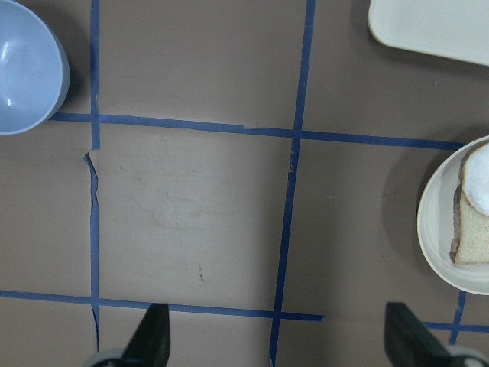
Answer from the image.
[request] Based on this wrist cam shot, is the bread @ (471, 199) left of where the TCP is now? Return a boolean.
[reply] False
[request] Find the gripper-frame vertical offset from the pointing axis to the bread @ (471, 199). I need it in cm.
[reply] 1.2 up
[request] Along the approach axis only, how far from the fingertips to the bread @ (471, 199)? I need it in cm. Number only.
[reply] 26.0
